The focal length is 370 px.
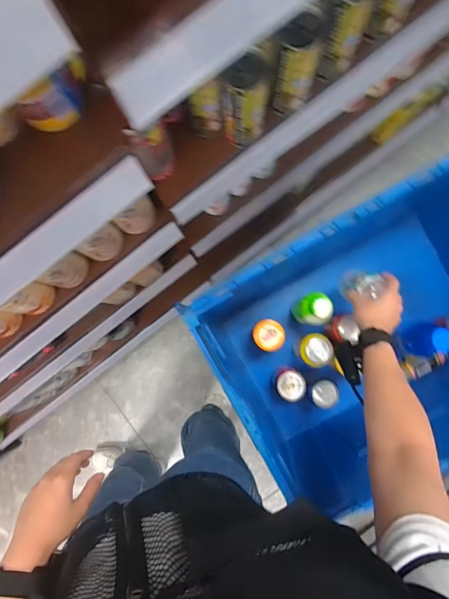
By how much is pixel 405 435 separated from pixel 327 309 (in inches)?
12.75

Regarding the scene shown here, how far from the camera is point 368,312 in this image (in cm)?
57.9

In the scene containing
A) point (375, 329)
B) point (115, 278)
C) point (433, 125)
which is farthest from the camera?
point (433, 125)

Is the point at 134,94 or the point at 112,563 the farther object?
the point at 112,563

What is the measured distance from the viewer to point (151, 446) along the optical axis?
1.250 metres

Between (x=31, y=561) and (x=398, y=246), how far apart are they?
893mm

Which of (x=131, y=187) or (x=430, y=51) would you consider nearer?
(x=131, y=187)

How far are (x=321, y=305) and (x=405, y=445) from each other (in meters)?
0.332

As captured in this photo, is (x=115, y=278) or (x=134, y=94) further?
(x=115, y=278)

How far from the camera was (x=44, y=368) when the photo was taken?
87.7cm

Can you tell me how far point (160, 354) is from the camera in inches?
50.66

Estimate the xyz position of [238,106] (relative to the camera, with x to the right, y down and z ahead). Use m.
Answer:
(0.017, -0.239, 0.479)

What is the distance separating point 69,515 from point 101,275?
1.168ft

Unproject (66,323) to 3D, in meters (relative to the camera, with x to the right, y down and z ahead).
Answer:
(-0.275, 0.045, 0.632)

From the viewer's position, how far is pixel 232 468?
0.585 meters

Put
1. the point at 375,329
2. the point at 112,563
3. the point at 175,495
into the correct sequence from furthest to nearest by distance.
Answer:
the point at 375,329, the point at 175,495, the point at 112,563

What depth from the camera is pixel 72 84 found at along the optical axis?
34.7 cm

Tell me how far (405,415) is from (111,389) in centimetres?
106.0

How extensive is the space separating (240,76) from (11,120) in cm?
26.2

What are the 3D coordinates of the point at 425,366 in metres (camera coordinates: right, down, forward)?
(0.435, 0.148, 0.787)

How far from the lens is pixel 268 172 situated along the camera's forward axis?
0.840m

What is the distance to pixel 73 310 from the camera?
24.47 inches

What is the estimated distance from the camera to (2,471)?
49.78 inches
